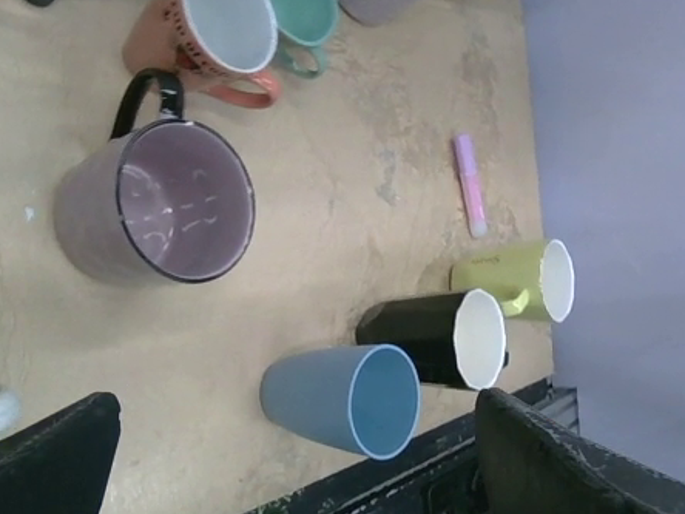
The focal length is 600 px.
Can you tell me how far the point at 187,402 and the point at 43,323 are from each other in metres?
0.11

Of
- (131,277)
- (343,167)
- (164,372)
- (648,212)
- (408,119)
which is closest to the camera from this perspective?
(131,277)

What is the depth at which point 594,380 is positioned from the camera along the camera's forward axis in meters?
0.87

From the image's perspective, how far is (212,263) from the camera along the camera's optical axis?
35.0cm

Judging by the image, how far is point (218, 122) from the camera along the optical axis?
455mm

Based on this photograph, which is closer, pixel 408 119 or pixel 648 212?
pixel 408 119

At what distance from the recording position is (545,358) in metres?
0.84

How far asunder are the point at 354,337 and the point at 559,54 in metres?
0.58

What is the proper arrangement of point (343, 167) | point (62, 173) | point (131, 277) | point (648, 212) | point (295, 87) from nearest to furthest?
point (131, 277) → point (62, 173) → point (295, 87) → point (343, 167) → point (648, 212)

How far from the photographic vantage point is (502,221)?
0.78 metres

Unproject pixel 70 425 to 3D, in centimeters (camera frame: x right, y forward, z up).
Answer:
(-5.4, 11.6, -3.3)

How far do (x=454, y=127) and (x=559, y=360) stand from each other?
41.0cm

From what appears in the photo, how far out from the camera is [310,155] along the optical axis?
1.729ft

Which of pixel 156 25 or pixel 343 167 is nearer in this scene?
pixel 156 25

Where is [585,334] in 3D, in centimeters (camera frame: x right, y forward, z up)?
(35.4, 87.4, -11.3)

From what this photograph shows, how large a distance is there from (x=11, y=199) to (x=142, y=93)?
97mm

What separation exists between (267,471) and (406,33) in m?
0.46

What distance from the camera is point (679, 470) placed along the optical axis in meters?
0.80

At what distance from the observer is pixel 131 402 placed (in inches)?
15.04

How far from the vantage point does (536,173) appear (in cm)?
86.2

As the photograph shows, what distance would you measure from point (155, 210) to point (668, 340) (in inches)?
27.66

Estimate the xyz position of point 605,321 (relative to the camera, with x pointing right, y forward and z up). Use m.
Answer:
(0.374, 0.855, -0.093)

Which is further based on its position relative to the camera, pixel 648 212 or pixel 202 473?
pixel 648 212
